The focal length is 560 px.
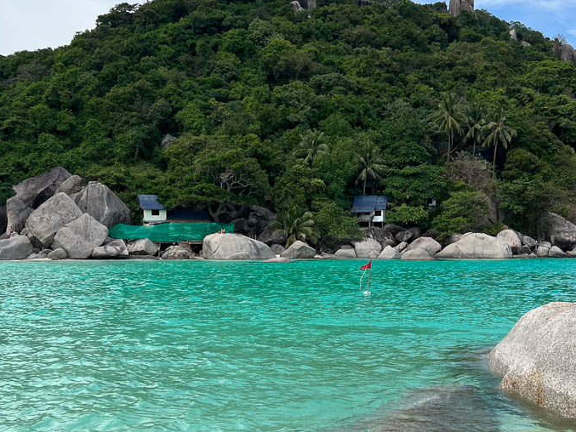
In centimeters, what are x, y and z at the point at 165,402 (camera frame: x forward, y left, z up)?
(787, 175, -267)

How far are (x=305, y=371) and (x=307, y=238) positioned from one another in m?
40.3

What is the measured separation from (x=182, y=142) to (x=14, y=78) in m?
37.1

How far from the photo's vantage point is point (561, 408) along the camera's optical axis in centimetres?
749

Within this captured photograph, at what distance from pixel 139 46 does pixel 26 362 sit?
71589 mm

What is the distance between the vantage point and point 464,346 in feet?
39.3

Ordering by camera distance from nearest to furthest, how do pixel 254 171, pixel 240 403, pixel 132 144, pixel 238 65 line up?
1. pixel 240 403
2. pixel 254 171
3. pixel 132 144
4. pixel 238 65

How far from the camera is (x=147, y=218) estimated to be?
52093 millimetres

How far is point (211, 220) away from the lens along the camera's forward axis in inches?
2070

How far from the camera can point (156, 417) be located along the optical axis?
7.24 meters

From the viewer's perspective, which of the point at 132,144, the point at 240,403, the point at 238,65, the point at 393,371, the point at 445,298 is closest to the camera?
the point at 240,403

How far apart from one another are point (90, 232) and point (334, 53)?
45.2 m

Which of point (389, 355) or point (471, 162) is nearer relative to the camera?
point (389, 355)

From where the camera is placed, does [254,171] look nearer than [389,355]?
No

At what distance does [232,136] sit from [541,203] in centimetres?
3053

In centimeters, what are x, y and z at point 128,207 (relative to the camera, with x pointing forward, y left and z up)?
(5233, 1497, 73)

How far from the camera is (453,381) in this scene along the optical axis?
9.16 metres

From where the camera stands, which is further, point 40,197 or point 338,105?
point 338,105

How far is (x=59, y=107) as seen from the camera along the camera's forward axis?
6442cm

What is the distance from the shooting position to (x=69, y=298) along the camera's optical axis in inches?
777

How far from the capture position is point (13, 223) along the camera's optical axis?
167ft

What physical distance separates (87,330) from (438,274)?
22.1 metres

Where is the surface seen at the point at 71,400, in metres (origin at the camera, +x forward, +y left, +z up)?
(7.89, 3.13, -2.66)
